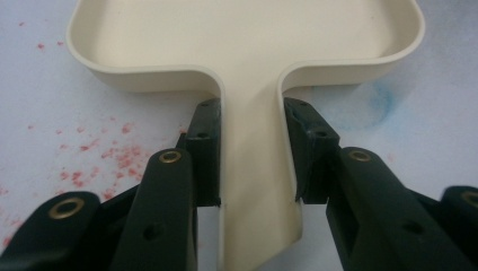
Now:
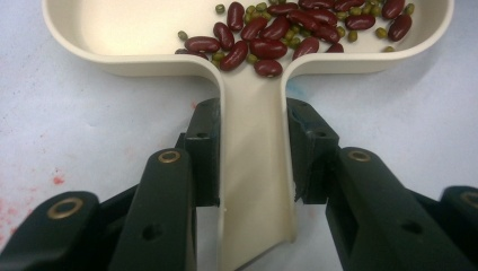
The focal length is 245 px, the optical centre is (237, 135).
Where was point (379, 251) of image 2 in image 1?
on the gripper
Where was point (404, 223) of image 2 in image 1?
on the gripper
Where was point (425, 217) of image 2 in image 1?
on the gripper
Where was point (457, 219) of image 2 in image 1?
on the gripper
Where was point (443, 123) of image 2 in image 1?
out of view
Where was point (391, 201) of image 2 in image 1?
on the gripper
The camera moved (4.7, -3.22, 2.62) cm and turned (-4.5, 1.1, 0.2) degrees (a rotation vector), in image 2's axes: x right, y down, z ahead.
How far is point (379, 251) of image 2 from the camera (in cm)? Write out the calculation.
Match in image 1: it moves with the camera, so can't triangulate
Depth ≈ 4.0 cm
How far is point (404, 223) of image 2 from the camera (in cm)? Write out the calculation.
Match in image 1: it moves with the camera, so can't triangulate
Depth ≈ 4.0 cm
